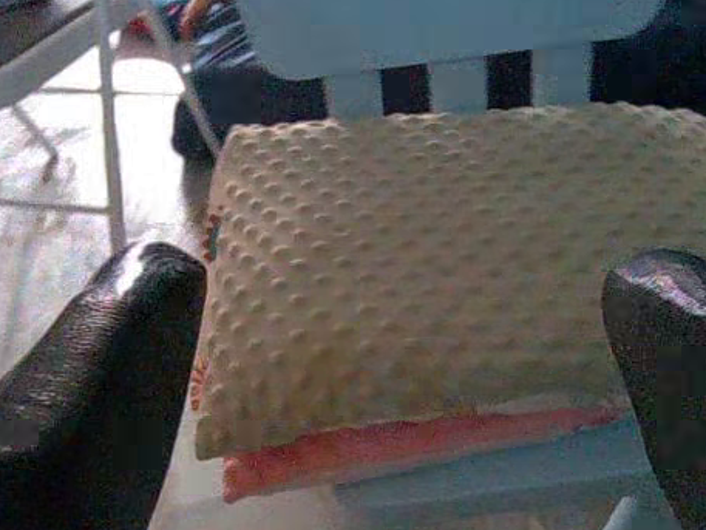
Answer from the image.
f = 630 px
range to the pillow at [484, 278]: 39.1 cm
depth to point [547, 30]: 49.5 cm
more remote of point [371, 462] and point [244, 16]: Point [244, 16]
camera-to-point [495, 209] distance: 42.8 cm
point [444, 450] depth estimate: 39.1 cm
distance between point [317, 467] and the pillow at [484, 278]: 15.3 cm
